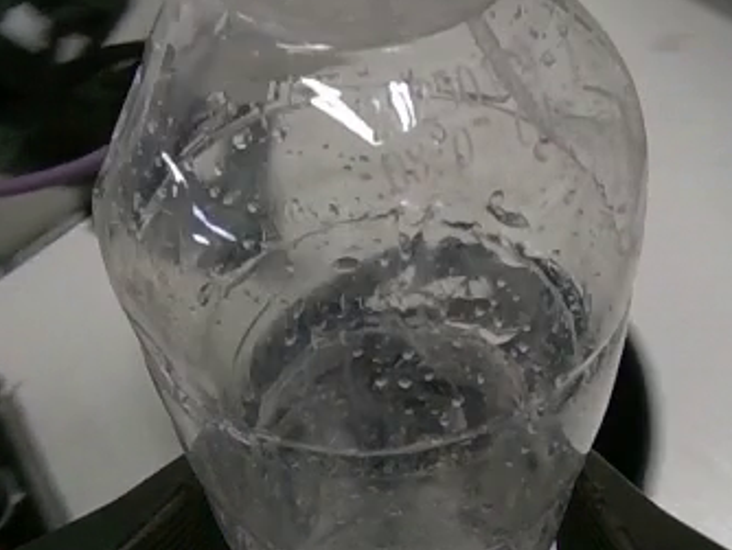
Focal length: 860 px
Measured from the camera, the closer of the point at (75, 237) and the point at (255, 104) is the point at (255, 104).
The estimated distance from the point at (671, 522) to the point at (75, 237) is 83.6 centimeters.
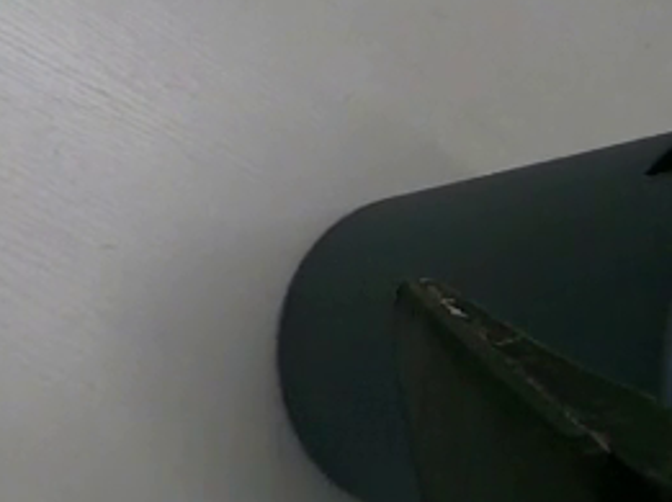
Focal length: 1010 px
Measured from the camera, the closer of the point at (364, 287) and the point at (410, 359) is the point at (410, 359).
The estimated distance from the point at (410, 359) to the point at (323, 148) is 37.4 centimeters.
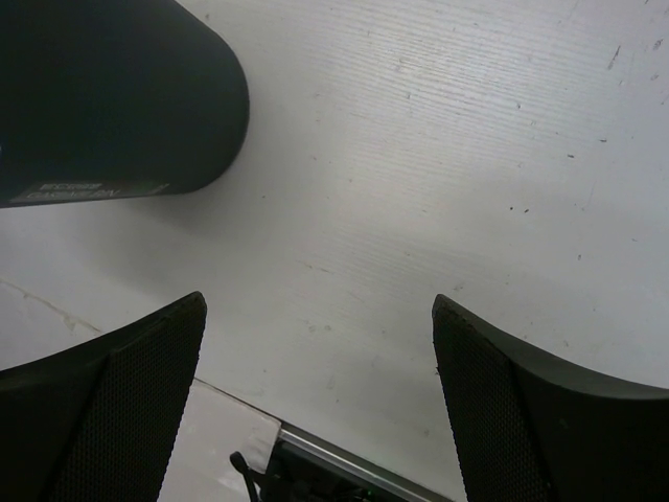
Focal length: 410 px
Measured from the camera, the closer of the point at (499, 141) and the point at (101, 408) is the point at (101, 408).
The estimated distance from the point at (619, 69) to the point at (499, 141) is 8.7 centimeters.
